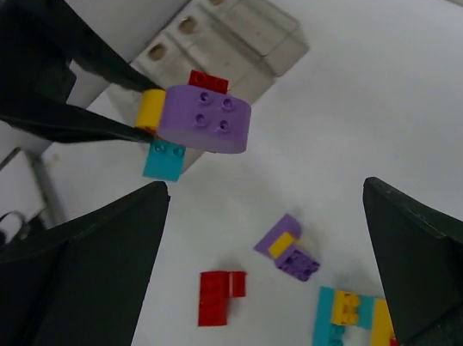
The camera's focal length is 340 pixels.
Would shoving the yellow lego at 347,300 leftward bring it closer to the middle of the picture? yes
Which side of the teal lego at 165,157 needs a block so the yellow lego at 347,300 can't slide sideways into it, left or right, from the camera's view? right
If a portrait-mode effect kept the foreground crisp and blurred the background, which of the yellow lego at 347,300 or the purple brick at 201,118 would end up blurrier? the yellow lego
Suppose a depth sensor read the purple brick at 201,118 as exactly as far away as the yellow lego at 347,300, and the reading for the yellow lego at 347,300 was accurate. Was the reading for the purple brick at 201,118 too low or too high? too high
